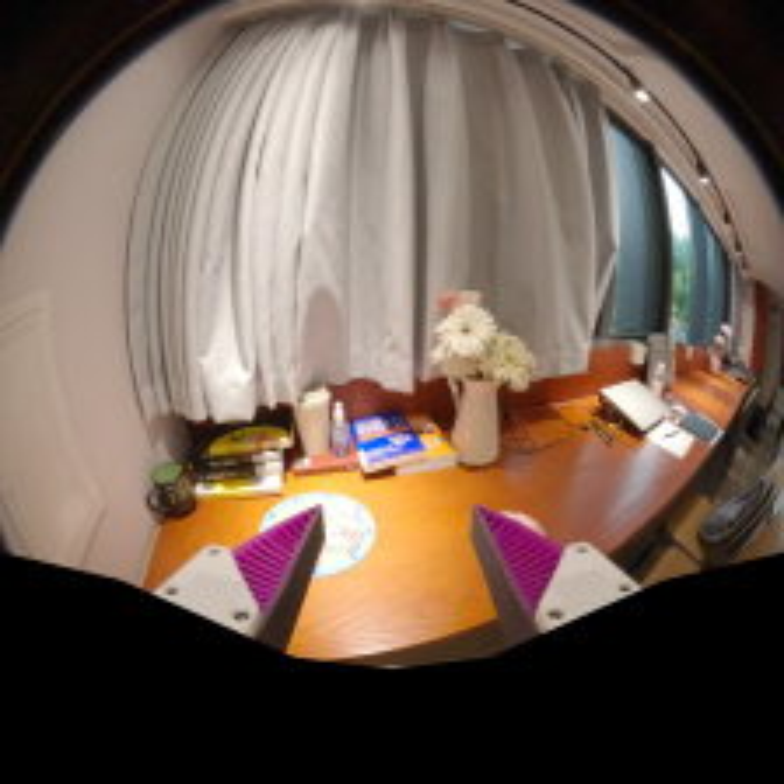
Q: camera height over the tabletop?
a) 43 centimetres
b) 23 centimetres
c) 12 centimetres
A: a)
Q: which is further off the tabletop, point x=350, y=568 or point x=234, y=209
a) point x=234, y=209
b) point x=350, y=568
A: a)
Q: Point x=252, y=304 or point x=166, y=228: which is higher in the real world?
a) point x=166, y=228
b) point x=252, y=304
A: a)
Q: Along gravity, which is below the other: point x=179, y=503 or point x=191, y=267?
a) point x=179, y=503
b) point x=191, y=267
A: a)
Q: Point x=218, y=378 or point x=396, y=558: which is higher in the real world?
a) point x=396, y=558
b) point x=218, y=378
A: b)
